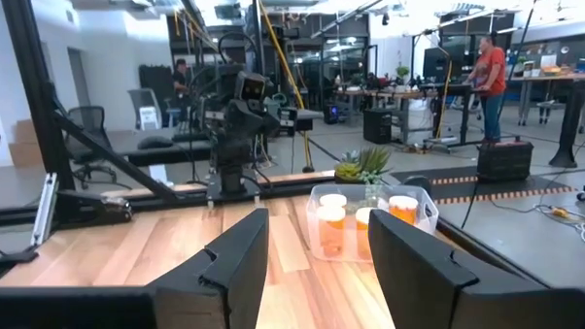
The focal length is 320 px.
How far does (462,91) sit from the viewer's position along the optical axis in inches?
165.67

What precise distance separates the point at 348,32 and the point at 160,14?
119.54 inches

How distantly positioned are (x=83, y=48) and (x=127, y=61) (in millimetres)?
681

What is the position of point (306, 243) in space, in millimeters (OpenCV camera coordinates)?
(25, 139, 556)

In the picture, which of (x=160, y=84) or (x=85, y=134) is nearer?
(x=85, y=134)

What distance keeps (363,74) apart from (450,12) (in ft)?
5.77

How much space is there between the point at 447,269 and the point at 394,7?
20.052ft

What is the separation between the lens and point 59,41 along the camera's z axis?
4.51 m

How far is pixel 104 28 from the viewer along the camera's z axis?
4726 millimetres

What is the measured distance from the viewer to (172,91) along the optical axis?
15.528 feet

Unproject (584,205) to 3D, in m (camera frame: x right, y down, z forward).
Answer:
(2.394, 0.334, 2.536)

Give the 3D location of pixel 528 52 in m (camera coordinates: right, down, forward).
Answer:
(4.171, -1.976, 5.491)

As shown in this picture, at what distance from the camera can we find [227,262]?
6.7 centimetres

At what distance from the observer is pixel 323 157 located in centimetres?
413.4

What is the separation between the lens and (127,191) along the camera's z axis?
0.83 meters

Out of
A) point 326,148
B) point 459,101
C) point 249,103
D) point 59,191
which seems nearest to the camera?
point 249,103

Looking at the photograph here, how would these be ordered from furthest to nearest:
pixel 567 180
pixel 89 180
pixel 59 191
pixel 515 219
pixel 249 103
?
1. pixel 89 180
2. pixel 567 180
3. pixel 515 219
4. pixel 59 191
5. pixel 249 103

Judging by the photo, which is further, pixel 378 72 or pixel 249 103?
pixel 378 72

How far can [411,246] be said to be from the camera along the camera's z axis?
7.6 cm

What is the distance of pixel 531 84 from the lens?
533.8 centimetres

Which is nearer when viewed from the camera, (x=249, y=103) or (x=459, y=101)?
(x=249, y=103)

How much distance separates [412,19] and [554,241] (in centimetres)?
441.4

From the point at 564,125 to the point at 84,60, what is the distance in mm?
6591
